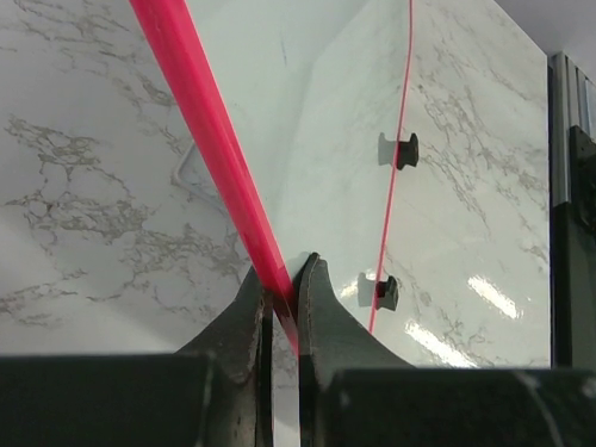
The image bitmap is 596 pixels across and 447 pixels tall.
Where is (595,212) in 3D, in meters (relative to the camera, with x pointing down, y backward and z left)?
(-0.014, -0.620, -0.395)

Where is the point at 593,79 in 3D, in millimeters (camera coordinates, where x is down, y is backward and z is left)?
(-270, -867, -553)

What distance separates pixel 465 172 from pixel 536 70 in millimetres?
365

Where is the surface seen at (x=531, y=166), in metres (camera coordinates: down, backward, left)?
(-0.073, -0.598, -0.299)

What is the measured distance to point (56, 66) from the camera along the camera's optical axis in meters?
0.284

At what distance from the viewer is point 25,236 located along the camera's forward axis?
240mm

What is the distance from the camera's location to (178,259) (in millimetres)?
284

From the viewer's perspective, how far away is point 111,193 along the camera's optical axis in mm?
275

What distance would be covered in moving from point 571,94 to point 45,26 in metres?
0.795

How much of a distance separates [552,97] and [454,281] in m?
0.504

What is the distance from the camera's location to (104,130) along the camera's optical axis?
0.287 metres

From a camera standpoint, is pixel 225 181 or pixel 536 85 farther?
pixel 536 85

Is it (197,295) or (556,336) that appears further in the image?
(556,336)

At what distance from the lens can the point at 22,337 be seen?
224 millimetres

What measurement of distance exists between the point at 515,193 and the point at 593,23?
474 millimetres

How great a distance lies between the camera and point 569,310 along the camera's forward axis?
0.512 m

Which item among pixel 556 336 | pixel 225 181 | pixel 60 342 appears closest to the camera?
pixel 225 181

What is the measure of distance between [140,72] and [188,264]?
0.456 ft

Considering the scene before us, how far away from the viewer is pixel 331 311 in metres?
0.102

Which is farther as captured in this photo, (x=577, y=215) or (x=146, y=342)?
(x=577, y=215)

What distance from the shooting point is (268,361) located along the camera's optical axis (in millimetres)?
76

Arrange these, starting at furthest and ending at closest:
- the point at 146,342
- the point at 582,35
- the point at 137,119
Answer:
1. the point at 582,35
2. the point at 137,119
3. the point at 146,342

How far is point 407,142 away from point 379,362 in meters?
0.387
